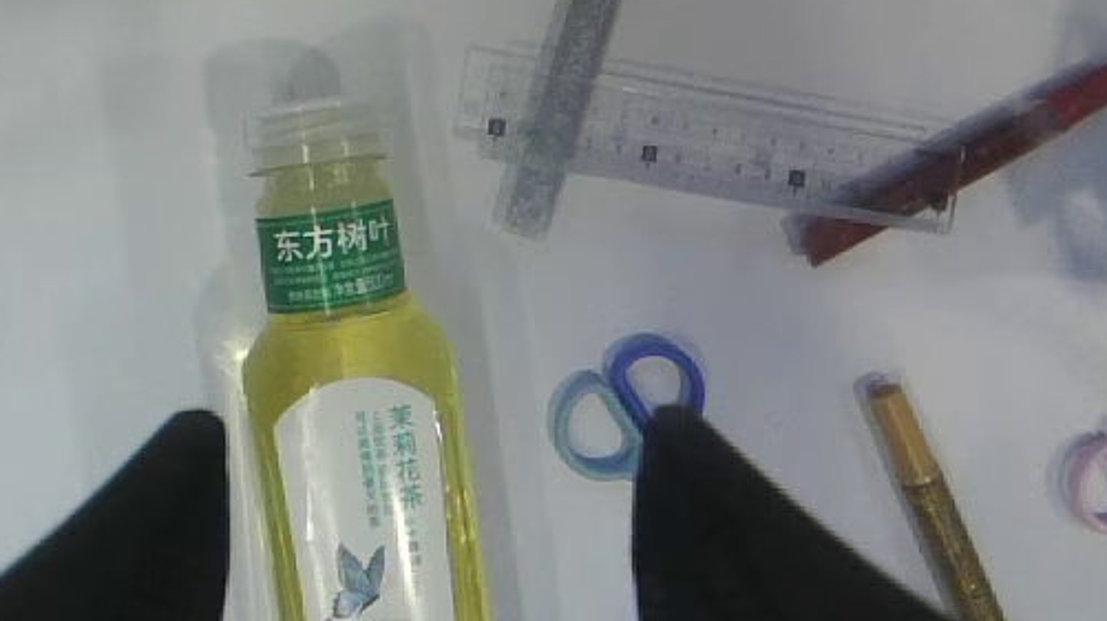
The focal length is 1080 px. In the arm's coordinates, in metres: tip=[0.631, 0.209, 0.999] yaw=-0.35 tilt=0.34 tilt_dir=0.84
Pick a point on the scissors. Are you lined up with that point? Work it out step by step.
Scissors: pixel (615, 387)
Going straight down, the gripper lands at: (336, 281)
Offset right in the picture ≈ 0.095 m
Offset up in the picture ≈ -0.041 m
Picture right, in the arm's axes = (cos(yaw), sin(yaw)) = (cos(-0.35), sin(-0.35)) = (0.939, -0.343)
Picture up, in the arm's axes = (-sin(yaw), cos(yaw)) = (0.343, 0.939)
Move = offset right × picture right + offset up × picture up = 0.095 × (0.939, -0.343) + (-0.041) × (0.343, 0.939) = (0.075, -0.071) m
Goal = tip + move = (0.631, 0.209) + (0.075, -0.071) = (0.706, 0.138) m
Length of the move = √(0.075² + (-0.071)²) = 0.103 m
Lined up (within 0.02 m)? 0.103 ≥ 0.02, so no
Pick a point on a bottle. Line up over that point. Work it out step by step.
Bottle: pixel (350, 367)
Going straight down, the gripper lands at: (336, 281)
Offset right in the picture ≈ 0.004 m
Offset up in the picture ≈ -0.022 m
Picture right, in the arm's axes = (cos(yaw), sin(yaw)) = (cos(-0.35), sin(-0.35)) = (0.939, -0.343)
Picture up, in the arm's axes = (-sin(yaw), cos(yaw)) = (0.343, 0.939)
Move = offset right × picture right + offset up × picture up = 0.004 × (0.939, -0.343) + (-0.022) × (0.343, 0.939) = (-0.004, -0.022) m
Goal = tip + move = (0.631, 0.209) + (-0.004, -0.022) = (0.627, 0.187) m
Length of the move = √((-0.004)² + (-0.022)²) = 0.022 m
Lined up already (within 0.02 m)? 0.022 ≥ 0.02, so no
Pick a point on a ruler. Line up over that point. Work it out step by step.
Ruler: pixel (672, 129)
Going straight down, the gripper lands at: (336, 281)
Offset right in the picture ≈ 0.113 m
Offset up in the picture ≈ 0.043 m
Picture right, in the arm's axes = (cos(yaw), sin(yaw)) = (cos(-0.35), sin(-0.35)) = (0.939, -0.343)
Picture up, in the arm's axes = (-sin(yaw), cos(yaw)) = (0.343, 0.939)
Move = offset right × picture right + offset up × picture up = 0.113 × (0.939, -0.343) + 0.043 × (0.343, 0.939) = (0.121, 0.002) m
Goal = tip + move = (0.631, 0.209) + (0.121, 0.002) = (0.752, 0.211) m
Length of the move = √(0.121² + 0.002²) = 0.121 m
Lined up already (within 0.02 m)? 0.121 ≥ 0.02, so no
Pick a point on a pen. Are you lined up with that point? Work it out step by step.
Pen: pixel (949, 544)
Going straight down, the gripper lands at: (336, 281)
Offset right in the picture ≈ 0.208 m
Offset up in the picture ≈ -0.095 m
Picture right, in the arm's axes = (cos(yaw), sin(yaw)) = (cos(-0.35), sin(-0.35)) = (0.939, -0.343)
Picture up, in the arm's axes = (-sin(yaw), cos(yaw)) = (0.343, 0.939)
Move = offset right × picture right + offset up × picture up = 0.208 × (0.939, -0.343) + (-0.095) × (0.343, 0.939) = (0.163, -0.161) m
Goal = tip + move = (0.631, 0.209) + (0.163, -0.161) = (0.794, 0.048) m
Length of the move = √(0.163² + (-0.161)²) = 0.229 m
Lined up (within 0.02 m)? 0.229 ≥ 0.02, so no
